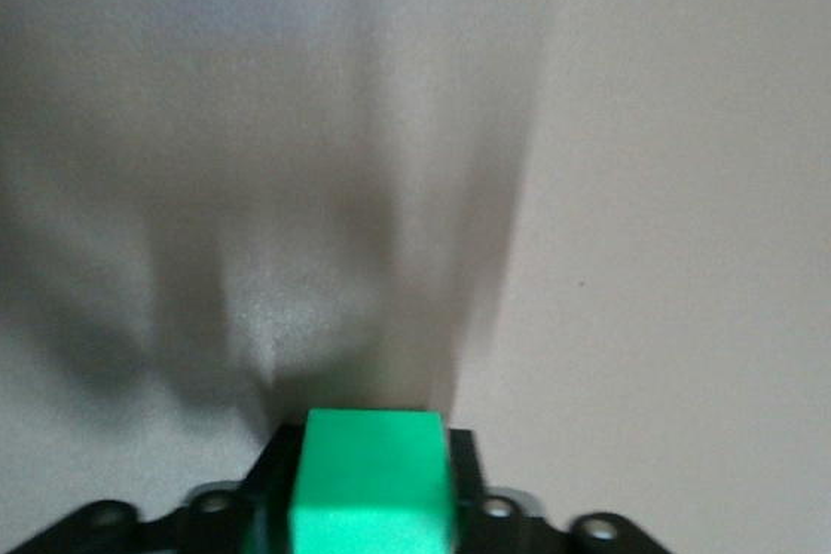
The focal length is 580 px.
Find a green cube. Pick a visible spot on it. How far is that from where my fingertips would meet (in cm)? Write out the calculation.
Where the fingertips would meet: at (371, 488), depth: about 16.4 cm
Green cube: at (370, 505), depth: about 12.2 cm
Ahead = object depth - fingertip depth = 12.2 - 16.4 = -4.2 cm
Right of the fingertips: about 0.3 cm
Down from the fingertips: about -1.2 cm
Total distance = sqrt(ahead^2 + right^2 + down^2) = sqrt((-4.2)^2 + 0.3^2 + (-1.2)^2) = 4.4 cm
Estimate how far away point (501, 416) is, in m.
0.17
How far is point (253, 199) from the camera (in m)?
0.13
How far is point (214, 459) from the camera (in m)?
0.15
